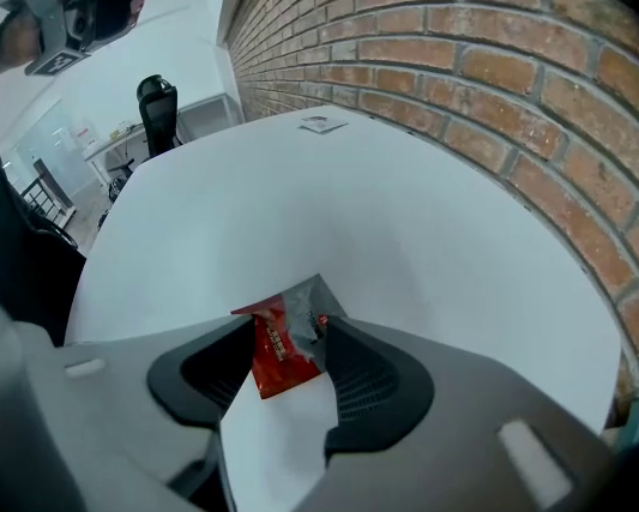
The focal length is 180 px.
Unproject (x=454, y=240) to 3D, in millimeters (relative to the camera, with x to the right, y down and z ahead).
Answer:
(130, -12, 155)

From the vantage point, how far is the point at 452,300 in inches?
4.98

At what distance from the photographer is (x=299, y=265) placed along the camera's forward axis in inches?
5.79

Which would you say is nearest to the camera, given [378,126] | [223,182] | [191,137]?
[223,182]

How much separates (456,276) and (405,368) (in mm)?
119

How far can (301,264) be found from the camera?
5.82 inches

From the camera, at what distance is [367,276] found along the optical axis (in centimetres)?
14.1

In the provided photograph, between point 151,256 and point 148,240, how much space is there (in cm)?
3.2

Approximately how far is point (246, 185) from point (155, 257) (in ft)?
0.463

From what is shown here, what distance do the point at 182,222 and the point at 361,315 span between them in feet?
0.698

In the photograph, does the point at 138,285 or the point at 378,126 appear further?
the point at 378,126

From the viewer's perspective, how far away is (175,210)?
0.610 feet

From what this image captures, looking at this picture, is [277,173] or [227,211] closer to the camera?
[227,211]

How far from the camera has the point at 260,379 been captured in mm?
107

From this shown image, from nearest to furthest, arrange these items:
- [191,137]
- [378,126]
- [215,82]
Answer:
1. [378,126]
2. [215,82]
3. [191,137]

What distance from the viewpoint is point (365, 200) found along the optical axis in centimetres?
18.6

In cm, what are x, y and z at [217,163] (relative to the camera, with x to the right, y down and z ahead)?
(-17.0, -15.4, 24.7)

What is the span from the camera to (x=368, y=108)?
339 millimetres

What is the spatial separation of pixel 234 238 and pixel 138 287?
0.116 meters

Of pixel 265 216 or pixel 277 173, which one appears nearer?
pixel 265 216

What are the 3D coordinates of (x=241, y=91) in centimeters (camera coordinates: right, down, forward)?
(-87.7, -195.3, 148.9)

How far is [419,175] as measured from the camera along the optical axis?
0.212 meters

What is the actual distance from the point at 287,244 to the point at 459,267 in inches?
6.05
